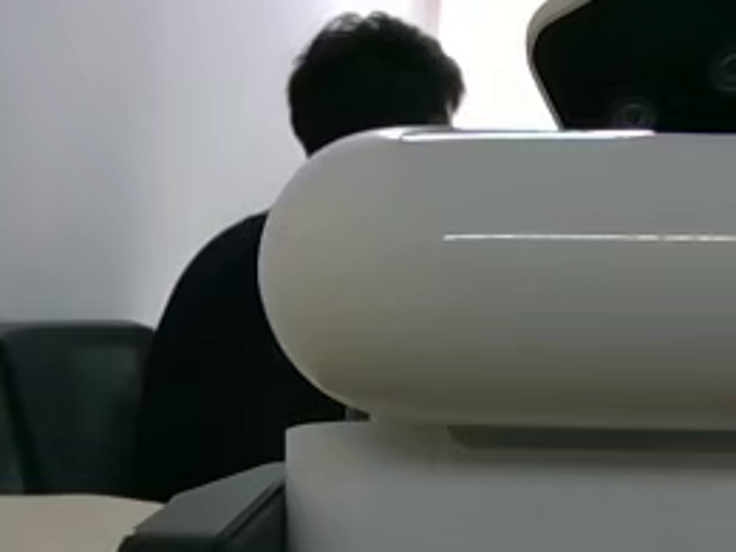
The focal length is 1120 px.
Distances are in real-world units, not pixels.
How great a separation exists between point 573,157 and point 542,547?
0.03m

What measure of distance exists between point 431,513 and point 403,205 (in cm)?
2.3

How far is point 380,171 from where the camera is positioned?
3.31 inches

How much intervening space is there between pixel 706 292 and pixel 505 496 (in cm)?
2.2

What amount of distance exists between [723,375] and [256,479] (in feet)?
0.13

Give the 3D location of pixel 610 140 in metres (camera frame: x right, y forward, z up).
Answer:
(0.018, 0.084, 0.010)

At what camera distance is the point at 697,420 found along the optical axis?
8.1 centimetres

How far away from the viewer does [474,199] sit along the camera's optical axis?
3.20 inches

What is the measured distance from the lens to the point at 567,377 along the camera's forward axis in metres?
0.08

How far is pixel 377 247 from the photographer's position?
8.1cm

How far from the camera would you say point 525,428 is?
86 millimetres

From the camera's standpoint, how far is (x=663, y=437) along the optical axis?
0.09 meters

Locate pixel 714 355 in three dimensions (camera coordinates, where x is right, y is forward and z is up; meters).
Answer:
(0.025, 0.077, -0.006)

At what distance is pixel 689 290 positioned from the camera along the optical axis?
77 millimetres

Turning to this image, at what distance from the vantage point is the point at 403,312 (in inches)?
3.18

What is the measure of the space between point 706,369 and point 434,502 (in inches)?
0.91

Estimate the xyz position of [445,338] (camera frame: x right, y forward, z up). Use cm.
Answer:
(0.6, 8.0, -0.5)
